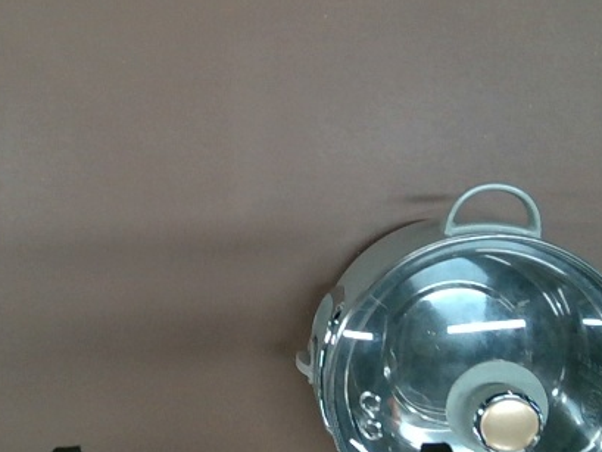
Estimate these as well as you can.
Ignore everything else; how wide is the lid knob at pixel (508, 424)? That'd be about 4.3 centimetres.
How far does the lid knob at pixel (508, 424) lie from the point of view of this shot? Maybe 36.8 centimetres.
